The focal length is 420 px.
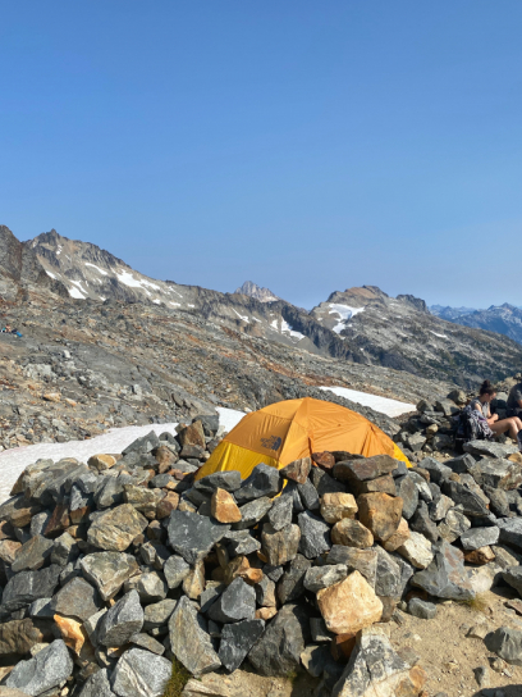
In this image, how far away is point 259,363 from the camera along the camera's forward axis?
166ft

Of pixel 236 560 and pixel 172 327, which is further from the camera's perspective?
pixel 172 327

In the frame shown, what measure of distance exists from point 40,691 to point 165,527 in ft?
9.19

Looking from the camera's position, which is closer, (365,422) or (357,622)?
(357,622)

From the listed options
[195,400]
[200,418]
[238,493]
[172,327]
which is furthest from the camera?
[172,327]

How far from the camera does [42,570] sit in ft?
26.7

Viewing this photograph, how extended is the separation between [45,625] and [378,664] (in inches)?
220

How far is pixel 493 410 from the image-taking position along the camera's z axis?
16.0 m

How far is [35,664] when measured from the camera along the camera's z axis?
22.1 ft

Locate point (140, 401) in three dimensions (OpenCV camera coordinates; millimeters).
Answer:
(-7315, 3253, 25920)

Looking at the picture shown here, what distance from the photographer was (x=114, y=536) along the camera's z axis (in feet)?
25.5

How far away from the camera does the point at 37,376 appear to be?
2383 centimetres

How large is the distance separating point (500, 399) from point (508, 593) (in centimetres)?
1206

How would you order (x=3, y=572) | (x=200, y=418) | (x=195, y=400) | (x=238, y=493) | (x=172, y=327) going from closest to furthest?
1. (x=238, y=493)
2. (x=3, y=572)
3. (x=200, y=418)
4. (x=195, y=400)
5. (x=172, y=327)

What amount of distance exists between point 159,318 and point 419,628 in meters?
49.3

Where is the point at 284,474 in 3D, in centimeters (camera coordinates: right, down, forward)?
(45, 240, 803)

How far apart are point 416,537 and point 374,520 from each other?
110cm

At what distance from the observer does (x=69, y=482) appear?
9.36 metres

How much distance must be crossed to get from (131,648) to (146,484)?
10.4ft

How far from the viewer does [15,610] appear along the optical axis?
805 cm

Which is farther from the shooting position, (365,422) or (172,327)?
(172,327)

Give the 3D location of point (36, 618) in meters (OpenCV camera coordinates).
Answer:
(-3.88, 4.67, 7.47)

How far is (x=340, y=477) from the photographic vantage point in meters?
8.10
